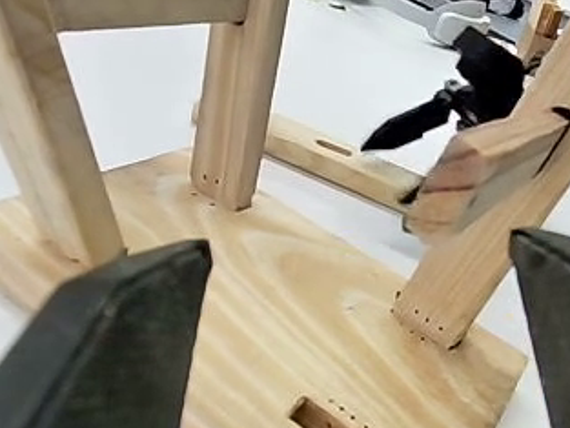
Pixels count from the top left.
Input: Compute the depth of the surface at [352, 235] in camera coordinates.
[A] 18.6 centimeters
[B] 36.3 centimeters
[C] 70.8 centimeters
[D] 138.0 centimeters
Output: B
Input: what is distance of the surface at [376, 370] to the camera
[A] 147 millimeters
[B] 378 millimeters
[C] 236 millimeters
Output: C
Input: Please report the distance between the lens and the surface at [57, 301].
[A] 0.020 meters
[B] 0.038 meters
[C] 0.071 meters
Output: C
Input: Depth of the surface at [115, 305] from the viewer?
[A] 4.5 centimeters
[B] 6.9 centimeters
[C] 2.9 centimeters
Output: B
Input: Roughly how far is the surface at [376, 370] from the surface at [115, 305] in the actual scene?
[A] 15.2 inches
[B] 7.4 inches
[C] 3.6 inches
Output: B
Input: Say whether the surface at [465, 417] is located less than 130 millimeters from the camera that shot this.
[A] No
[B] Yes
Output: A
